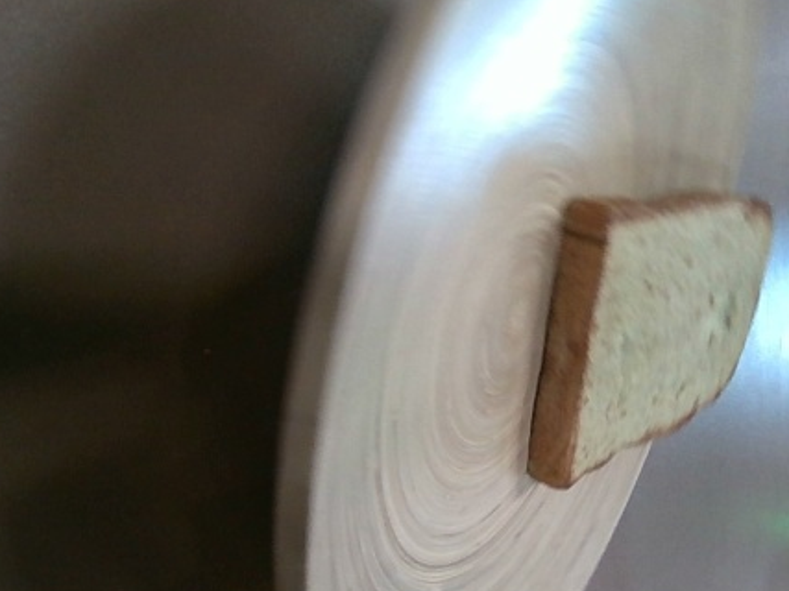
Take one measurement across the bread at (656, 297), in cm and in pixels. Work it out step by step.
True span ≈ 10.8 cm
Opposite edges: (634, 444), (672, 196)
Apparent span = √((672 − 634)² + (444 − 196)²) = 251 px
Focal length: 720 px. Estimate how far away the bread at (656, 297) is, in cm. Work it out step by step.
Distance = focal length × true span / apparent span = 720 × 10.8 / 251 = 31.0 cm
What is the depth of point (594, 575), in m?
0.386
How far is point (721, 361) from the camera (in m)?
0.368
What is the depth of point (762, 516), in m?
0.669
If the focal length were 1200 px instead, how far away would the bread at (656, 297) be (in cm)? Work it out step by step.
Distance = focal length × true span / apparent span = 1200 × 10.8 / 251 = 51.6 cm
